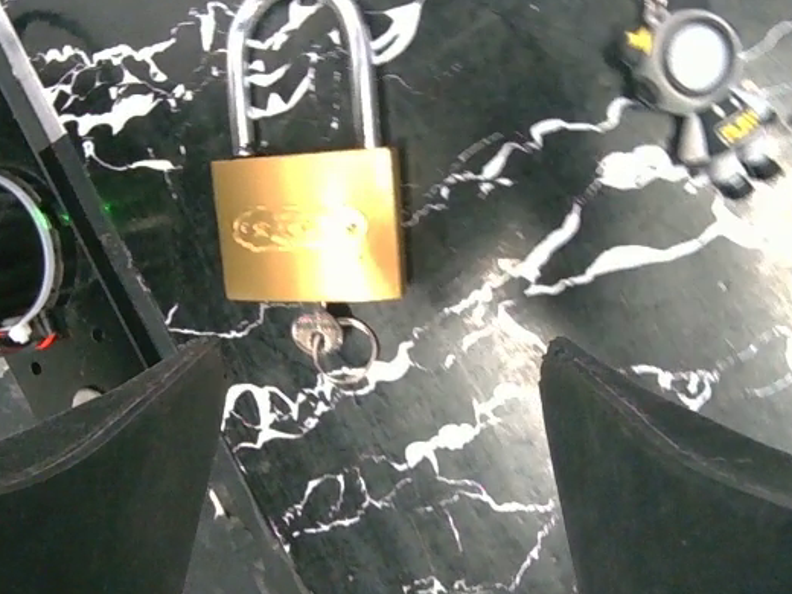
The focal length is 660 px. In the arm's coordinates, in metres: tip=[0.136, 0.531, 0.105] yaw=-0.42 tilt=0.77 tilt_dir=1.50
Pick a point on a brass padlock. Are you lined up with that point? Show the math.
Brass padlock: pixel (309, 227)
Where the gripper would land if it went straight down: (441, 280)
Error right in the image ≈ -0.041 m
Error up in the image ≈ 0.019 m
Image right, in the arm's axes = (cos(yaw), sin(yaw)) = (cos(-0.42), sin(-0.42)) = (0.913, -0.408)
Image up, in the arm's axes = (-sin(yaw), cos(yaw)) = (0.408, 0.913)
Move = error right × image right + error up × image up = -0.041 × (0.913, -0.408) + 0.019 × (0.408, 0.913) = (-0.030, 0.034) m
Target = tip + move = (0.136, 0.531) + (-0.030, 0.034) = (0.106, 0.565) m
Distance to move = √((-0.030)² + 0.034²) = 0.045 m
Lined up (within 0.02 m)? 0.045 ≥ 0.02, so no
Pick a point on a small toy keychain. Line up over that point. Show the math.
Small toy keychain: pixel (681, 52)
Where the gripper would land if it went straight down: (441, 280)
Error right in the image ≈ 0.070 m
Error up in the image ≈ 0.069 m
Image right, in the arm's axes = (cos(yaw), sin(yaw)) = (cos(-0.42), sin(-0.42)) = (0.913, -0.408)
Image up, in the arm's axes = (-sin(yaw), cos(yaw)) = (0.408, 0.913)
Move = error right × image right + error up × image up = 0.070 × (0.913, -0.408) + 0.069 × (0.408, 0.913) = (0.092, 0.034) m
Target = tip + move = (0.136, 0.531) + (0.092, 0.034) = (0.228, 0.565) m
Distance to move = √(0.092² + 0.034²) = 0.098 m
Lined up before moving (within 0.02 m)? 0.098 ≥ 0.02, so no
